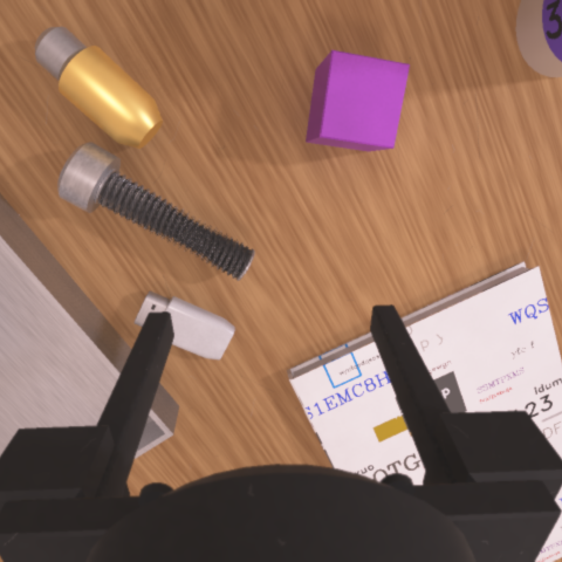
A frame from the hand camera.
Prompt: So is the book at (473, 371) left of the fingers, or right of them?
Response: I'd say right.

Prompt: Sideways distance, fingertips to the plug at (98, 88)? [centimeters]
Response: I'd say 5.9cm left.

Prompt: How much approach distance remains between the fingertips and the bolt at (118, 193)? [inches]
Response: The bolt at (118, 193) is 1.9in ahead.

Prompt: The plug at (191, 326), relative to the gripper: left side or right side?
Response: Going by the photo, left.

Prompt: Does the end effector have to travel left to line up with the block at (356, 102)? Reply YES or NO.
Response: NO

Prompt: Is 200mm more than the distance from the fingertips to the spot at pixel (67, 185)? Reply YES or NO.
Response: YES

